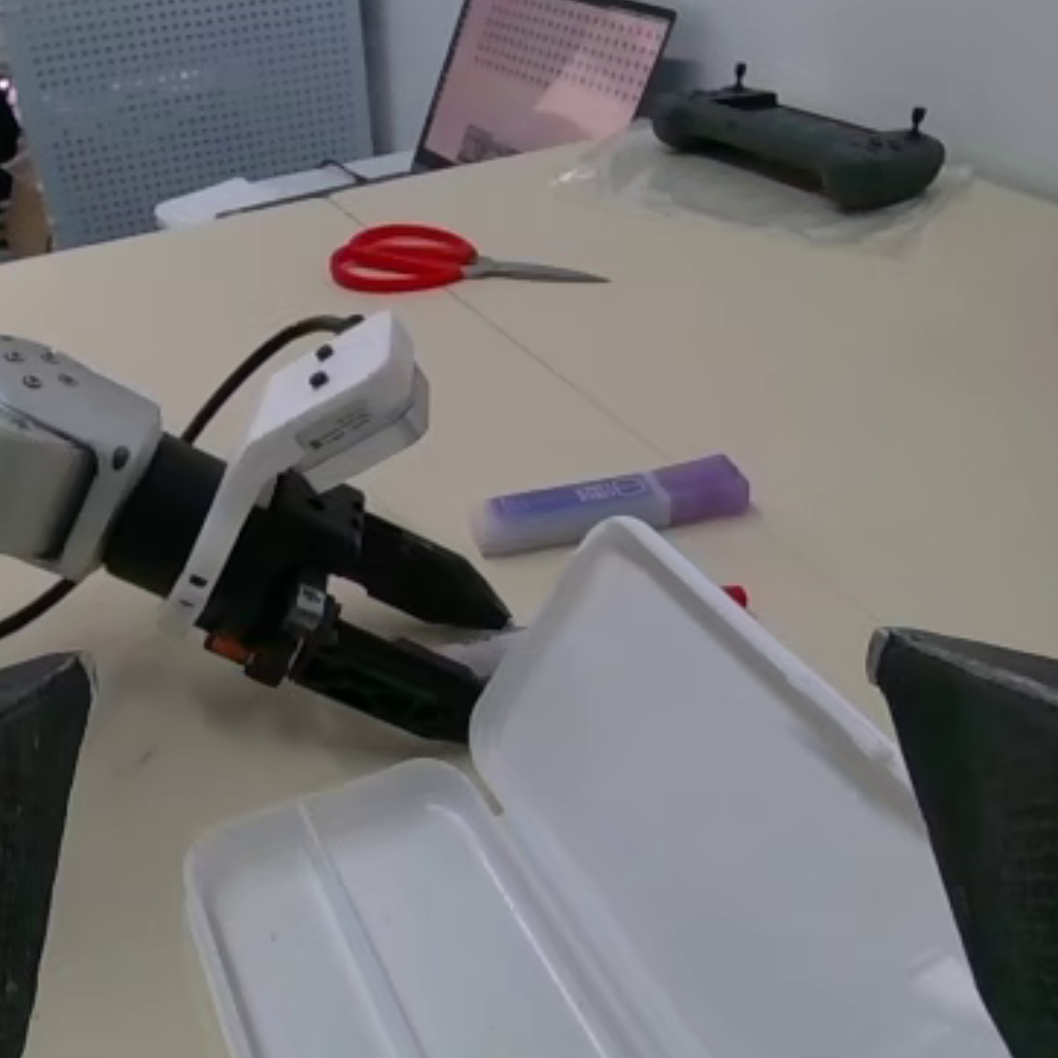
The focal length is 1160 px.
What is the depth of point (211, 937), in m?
0.308
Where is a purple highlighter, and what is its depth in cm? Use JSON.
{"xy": [703, 488], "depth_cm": 46.0}
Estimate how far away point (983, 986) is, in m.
0.086
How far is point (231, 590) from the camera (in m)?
0.336
